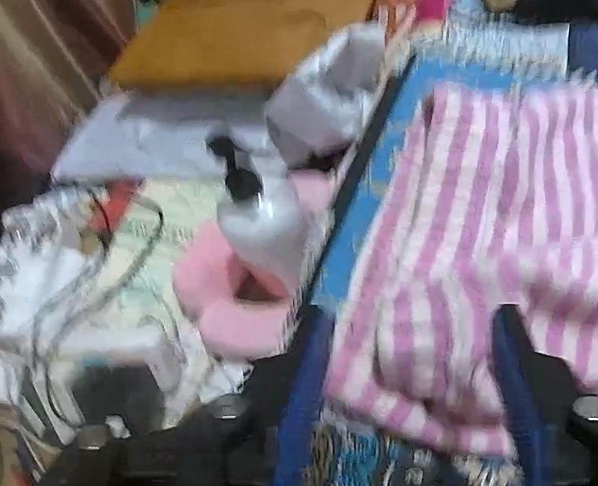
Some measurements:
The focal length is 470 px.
Using depth, how far is the spot at (587, 364) from the spot at (255, 416) (inches)?

around 5.8 inches

Using depth, how far is the spot at (296, 177) from the spot at (221, 106) (inches)?

around 7.0 inches

Using depth, how far is the spot at (466, 142) from the spot at (232, 344) (inches)?

around 11.1 inches

Which object lies further away from the lens, the spot at (113, 29) or the spot at (587, 364)?

the spot at (113, 29)

Please report the distance between the lens and the spot at (232, 344). (Unit: inches)

around 16.5 inches

